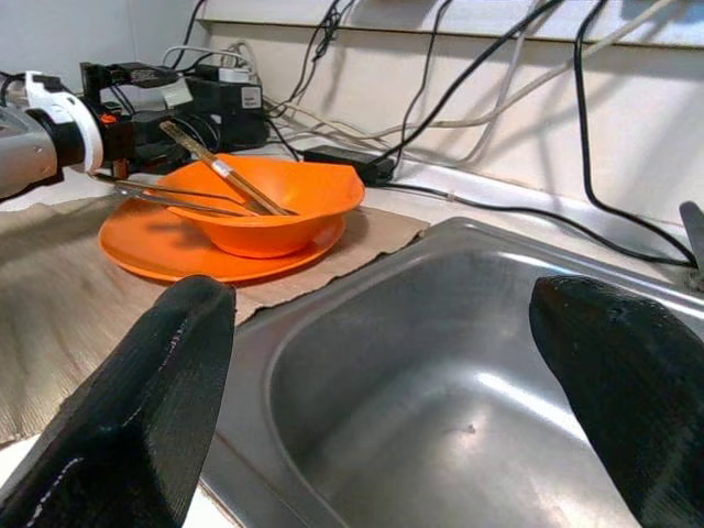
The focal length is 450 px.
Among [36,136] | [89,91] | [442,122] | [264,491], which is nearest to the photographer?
[264,491]

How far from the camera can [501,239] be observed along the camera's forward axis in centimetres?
49.3

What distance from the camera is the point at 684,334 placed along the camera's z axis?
2.60 inches

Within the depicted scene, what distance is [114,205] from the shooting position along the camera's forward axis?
0.505 metres

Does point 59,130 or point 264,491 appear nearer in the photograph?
point 264,491

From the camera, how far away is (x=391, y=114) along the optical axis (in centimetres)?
65.4

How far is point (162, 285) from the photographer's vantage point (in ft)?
1.148

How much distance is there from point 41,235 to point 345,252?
11.55 inches

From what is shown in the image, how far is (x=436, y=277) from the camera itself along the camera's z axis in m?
0.463

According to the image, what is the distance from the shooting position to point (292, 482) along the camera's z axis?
0.684ft

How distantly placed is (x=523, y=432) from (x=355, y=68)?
1.799 feet

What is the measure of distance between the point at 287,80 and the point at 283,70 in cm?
2.0

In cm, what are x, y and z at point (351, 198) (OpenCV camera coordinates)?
(0.0, -5.5, 41.6)

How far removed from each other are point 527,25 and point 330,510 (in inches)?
19.37

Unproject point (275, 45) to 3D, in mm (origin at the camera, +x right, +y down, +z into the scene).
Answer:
(-134, -374, 779)

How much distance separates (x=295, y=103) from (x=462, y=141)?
332 mm

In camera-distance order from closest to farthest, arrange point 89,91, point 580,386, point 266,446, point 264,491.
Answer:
point 580,386 → point 264,491 → point 266,446 → point 89,91

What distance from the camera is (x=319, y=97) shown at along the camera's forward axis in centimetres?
74.1

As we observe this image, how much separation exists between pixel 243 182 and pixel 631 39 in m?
0.401

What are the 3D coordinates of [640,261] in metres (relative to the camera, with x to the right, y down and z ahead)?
(0.307, 0.005, 0.463)

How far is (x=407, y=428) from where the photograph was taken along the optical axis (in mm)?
457

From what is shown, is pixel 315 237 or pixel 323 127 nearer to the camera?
pixel 315 237
